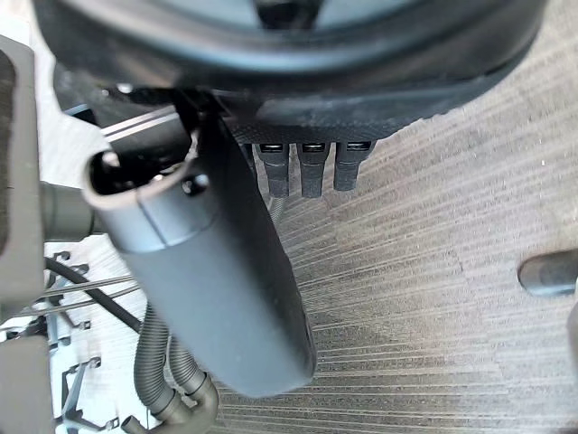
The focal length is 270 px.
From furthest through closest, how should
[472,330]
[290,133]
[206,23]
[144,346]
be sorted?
1. [472,330]
2. [144,346]
3. [290,133]
4. [206,23]

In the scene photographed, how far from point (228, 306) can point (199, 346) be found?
13 mm

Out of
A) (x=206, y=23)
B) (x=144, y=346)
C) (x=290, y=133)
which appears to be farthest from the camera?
(x=144, y=346)

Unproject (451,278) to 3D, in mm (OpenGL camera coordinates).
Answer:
(326, -121, -560)

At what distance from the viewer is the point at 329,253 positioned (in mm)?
721

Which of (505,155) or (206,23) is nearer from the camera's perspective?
(206,23)

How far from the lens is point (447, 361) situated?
56.0 cm

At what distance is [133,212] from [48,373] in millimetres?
328

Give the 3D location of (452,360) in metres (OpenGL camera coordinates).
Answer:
(0.325, -0.285, -0.554)

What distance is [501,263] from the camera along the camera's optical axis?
1.681 feet

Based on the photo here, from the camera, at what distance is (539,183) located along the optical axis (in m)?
0.483

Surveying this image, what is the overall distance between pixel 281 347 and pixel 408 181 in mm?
615

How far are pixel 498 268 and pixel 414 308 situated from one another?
0.180 m

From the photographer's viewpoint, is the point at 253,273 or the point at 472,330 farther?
the point at 472,330

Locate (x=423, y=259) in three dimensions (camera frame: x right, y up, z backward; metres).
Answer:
(0.283, -0.084, -0.591)

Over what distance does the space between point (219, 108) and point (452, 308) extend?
25.12 inches

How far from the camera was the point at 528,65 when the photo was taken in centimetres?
49.5

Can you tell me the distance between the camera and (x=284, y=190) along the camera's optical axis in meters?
0.174

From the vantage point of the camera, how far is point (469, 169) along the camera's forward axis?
54.7cm

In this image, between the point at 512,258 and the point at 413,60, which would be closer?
the point at 413,60

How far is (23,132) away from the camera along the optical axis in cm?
27.0

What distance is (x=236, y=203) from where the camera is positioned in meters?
0.055

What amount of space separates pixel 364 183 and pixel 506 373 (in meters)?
0.469
